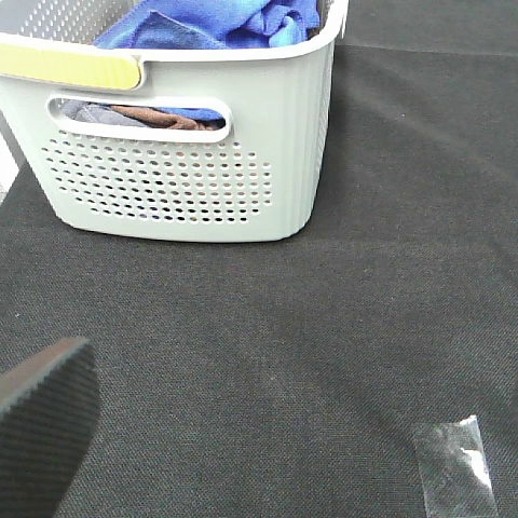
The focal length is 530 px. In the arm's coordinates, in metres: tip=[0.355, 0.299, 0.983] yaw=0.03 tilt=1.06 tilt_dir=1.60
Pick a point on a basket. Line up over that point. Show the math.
Basket: at (182, 174)
Going straight down, the gripper lands: below the image
Gap right in the image ≈ -0.088 m
Gap up in the image ≈ 0.234 m
Image right, in the arm's axes = (cos(yaw), sin(yaw)) = (cos(0.03), sin(0.03)) = (1.000, 0.030)
Image up, in the arm's axes = (-sin(yaw), cos(yaw)) = (-0.030, 1.000)
Move = gap right × image right + gap up × image up = -0.088 × (1.000, 0.030) + 0.234 × (-0.030, 1.000) = (-0.095, 0.231) m
New position = tip + move = (0.355, 0.299) + (-0.095, 0.231) = (0.260, 0.530) m
Length of the move = √((-0.095)² + 0.231²) = 0.250 m
Lined up to begin with (within 0.02 m)? 0.250 ≥ 0.02, so no
